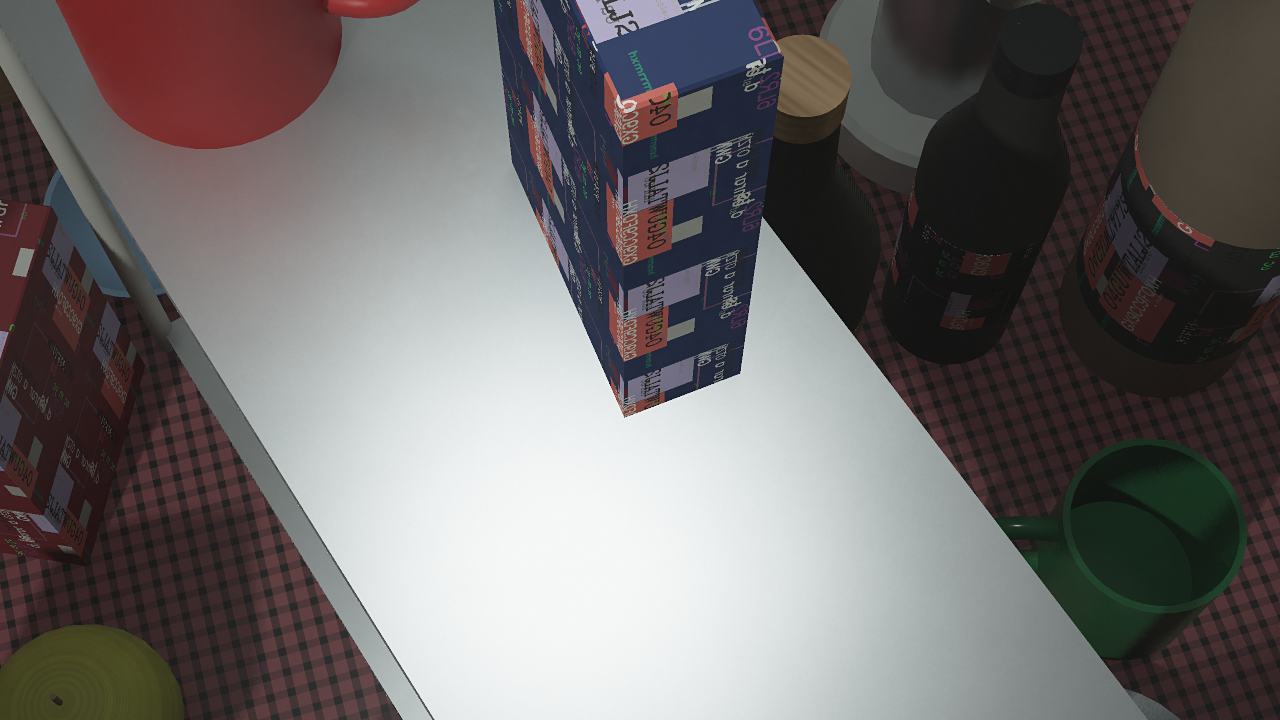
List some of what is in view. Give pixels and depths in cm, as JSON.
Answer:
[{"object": "bottle", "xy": [985, 195], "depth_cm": 76.3}]

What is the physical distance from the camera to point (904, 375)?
89.9 centimetres

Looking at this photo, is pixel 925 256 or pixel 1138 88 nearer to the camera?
pixel 925 256

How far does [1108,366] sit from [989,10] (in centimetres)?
17.5

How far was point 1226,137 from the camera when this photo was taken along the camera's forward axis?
2.291 feet

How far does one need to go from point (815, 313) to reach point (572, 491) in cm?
8.9

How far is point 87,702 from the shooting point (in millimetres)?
764

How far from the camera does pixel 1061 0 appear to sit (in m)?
0.979

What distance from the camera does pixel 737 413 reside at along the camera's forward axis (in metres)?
0.554

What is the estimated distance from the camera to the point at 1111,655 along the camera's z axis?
84.1 cm

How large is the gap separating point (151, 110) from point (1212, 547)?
48.9cm

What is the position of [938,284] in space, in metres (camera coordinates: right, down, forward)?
(0.127, -0.032, 0.832)

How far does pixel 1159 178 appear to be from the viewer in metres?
0.754

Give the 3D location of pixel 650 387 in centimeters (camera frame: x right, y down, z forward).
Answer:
(0.3, 0.8, 53.9)

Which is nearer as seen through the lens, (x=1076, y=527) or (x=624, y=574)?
(x=624, y=574)

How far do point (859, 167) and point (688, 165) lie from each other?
20.29 inches

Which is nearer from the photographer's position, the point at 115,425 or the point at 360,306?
the point at 360,306

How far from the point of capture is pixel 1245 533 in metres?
0.790
